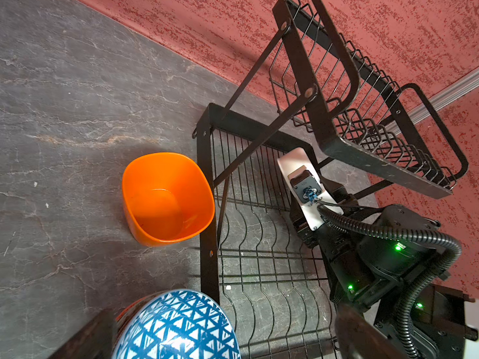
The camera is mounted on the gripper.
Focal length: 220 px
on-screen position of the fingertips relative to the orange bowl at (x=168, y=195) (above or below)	Below.
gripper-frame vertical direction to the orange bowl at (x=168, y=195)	Down.
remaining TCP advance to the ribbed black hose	11 cm.
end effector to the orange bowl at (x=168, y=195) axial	25 cm.
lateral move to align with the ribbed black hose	Right: 20 cm.
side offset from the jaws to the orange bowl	Left: 9 cm.
